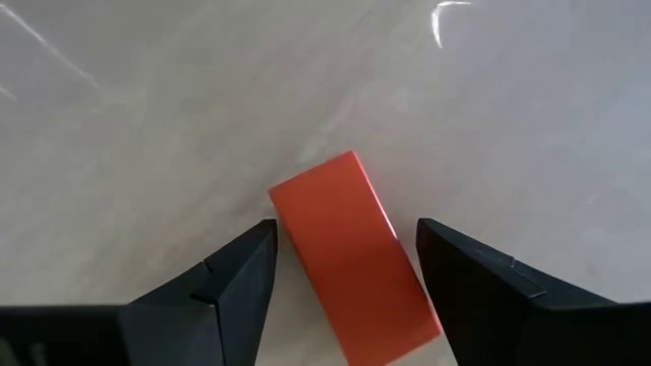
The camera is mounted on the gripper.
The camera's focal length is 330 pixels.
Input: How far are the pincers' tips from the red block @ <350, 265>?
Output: 1.6 centimeters.
